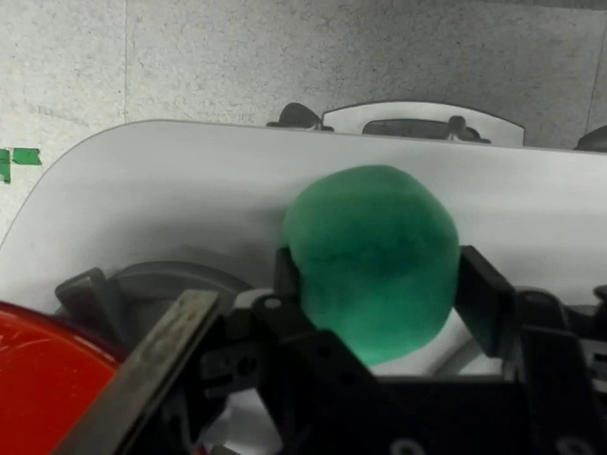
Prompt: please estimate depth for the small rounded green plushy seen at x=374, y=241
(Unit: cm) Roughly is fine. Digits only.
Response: 15

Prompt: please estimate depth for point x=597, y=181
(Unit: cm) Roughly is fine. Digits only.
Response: 17

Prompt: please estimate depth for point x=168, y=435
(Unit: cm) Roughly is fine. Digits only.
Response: 8

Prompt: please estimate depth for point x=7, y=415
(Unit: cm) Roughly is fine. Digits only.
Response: 18

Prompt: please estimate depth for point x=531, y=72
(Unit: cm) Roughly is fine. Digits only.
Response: 58

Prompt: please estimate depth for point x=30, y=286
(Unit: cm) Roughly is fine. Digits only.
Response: 20

